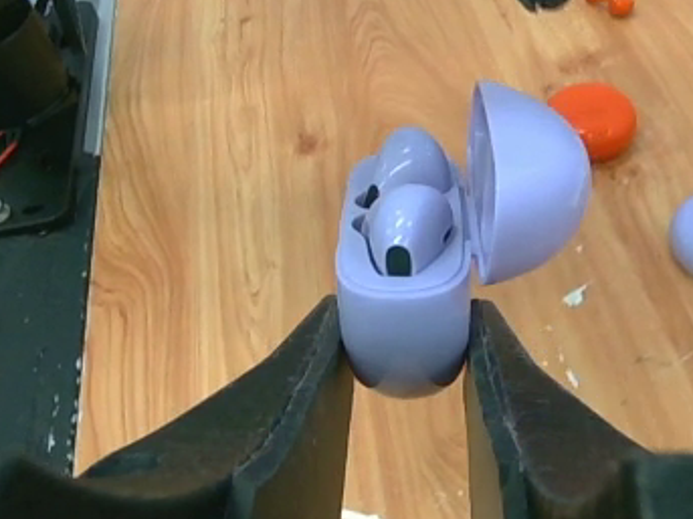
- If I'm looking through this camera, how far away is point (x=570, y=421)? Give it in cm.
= 8.8
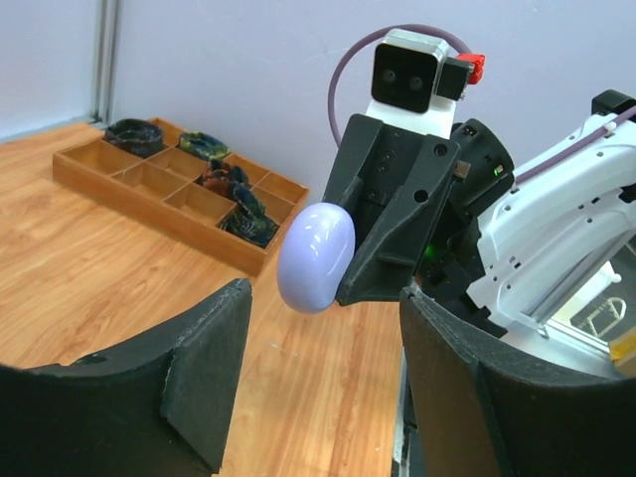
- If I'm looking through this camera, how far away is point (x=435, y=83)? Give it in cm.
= 23.9
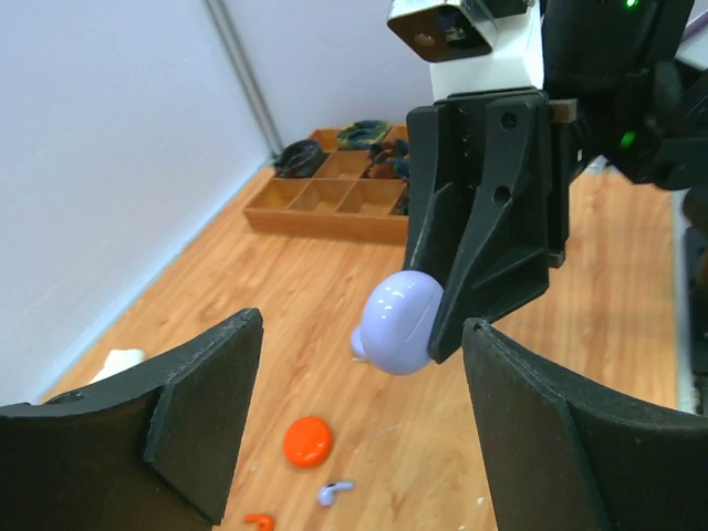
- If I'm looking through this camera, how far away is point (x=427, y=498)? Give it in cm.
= 36.6
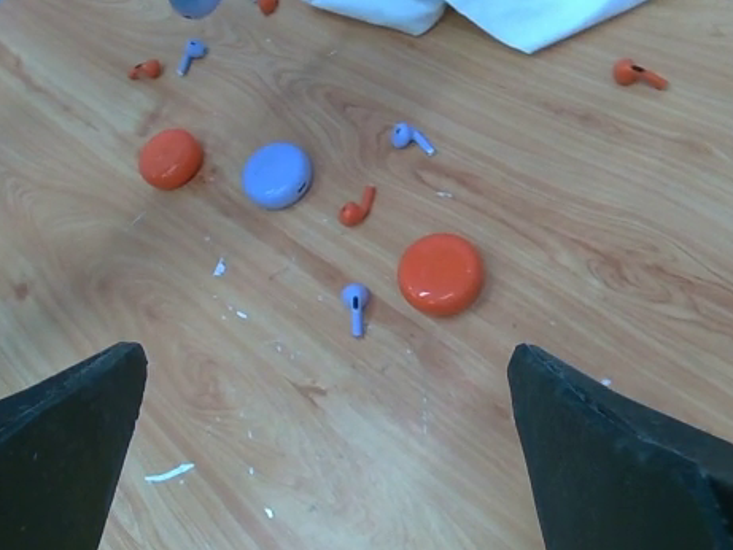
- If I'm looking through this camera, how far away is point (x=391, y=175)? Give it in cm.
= 41.4
